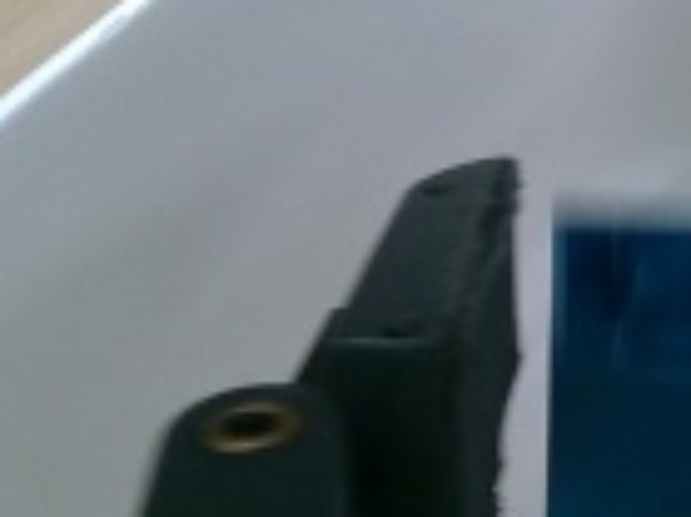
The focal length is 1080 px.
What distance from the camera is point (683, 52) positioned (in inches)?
7.33

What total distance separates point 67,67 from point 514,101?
0.270ft

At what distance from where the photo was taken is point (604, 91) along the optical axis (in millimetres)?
183

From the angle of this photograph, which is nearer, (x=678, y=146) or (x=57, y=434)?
(x=57, y=434)

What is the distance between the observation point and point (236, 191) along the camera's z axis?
13.3 cm

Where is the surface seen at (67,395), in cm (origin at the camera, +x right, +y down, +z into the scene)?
(-2.9, 1.5, 13.1)

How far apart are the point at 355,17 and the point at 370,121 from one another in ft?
0.061

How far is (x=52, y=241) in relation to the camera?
0.115 metres

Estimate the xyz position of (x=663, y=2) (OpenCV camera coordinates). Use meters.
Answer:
(0.053, -0.043, 0.174)

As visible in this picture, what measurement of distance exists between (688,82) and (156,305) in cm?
11.0

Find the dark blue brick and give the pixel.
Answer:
(678, 395)

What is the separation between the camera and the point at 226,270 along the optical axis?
141 millimetres

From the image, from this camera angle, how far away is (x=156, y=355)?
0.140 meters

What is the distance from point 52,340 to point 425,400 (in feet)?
0.195

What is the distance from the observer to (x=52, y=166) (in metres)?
0.109

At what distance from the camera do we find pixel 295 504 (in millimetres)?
66
